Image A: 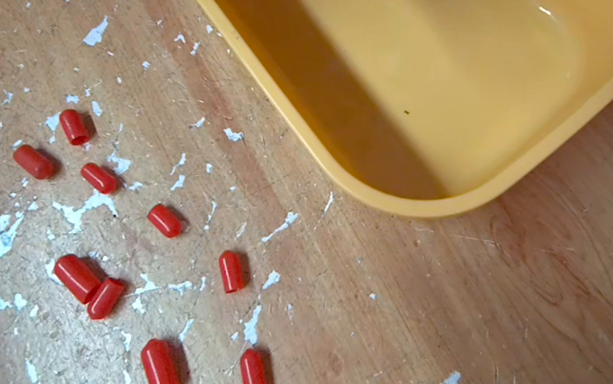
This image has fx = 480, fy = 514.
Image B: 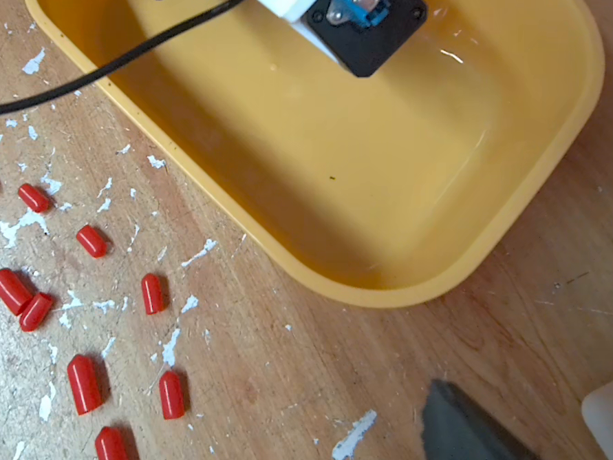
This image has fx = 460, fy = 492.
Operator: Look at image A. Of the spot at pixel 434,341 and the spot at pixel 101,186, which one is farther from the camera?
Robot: spot at pixel 101,186
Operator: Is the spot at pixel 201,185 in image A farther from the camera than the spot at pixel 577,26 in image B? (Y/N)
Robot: Y.
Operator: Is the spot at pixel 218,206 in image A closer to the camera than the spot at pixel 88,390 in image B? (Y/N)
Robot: N.
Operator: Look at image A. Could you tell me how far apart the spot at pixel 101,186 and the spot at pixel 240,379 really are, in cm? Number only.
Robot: 11.6
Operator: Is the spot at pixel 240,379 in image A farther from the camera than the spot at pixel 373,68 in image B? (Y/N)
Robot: Y.
